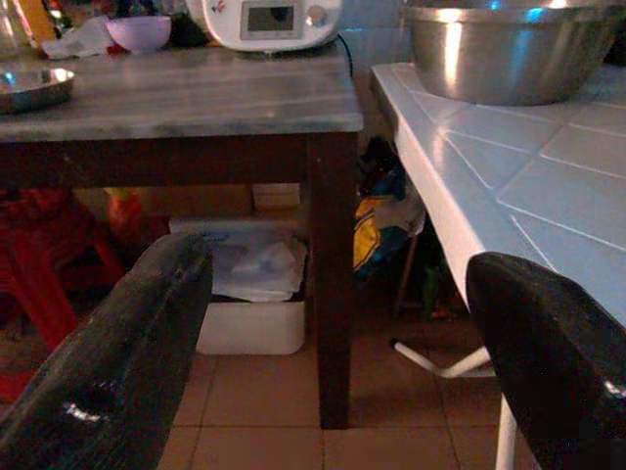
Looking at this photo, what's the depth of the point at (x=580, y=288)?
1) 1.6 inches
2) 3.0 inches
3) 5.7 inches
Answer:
2
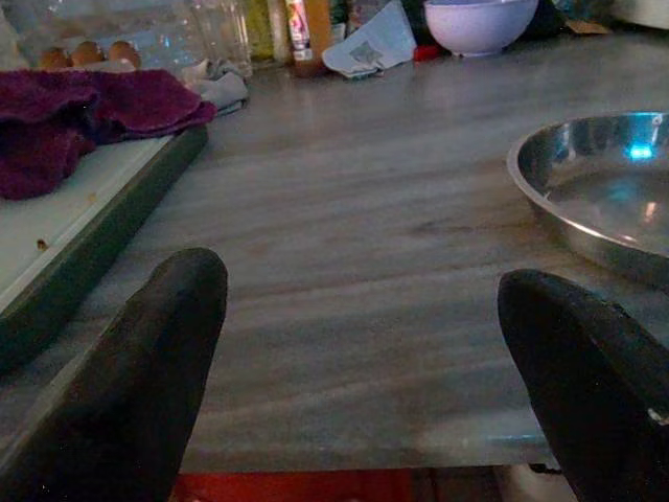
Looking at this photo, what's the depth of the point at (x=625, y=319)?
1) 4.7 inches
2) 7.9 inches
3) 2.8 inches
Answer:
3
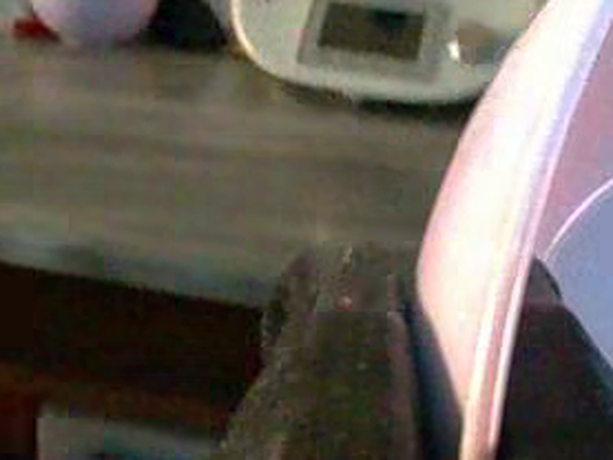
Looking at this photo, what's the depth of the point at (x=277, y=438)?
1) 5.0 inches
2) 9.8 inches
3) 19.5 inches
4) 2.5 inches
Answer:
4
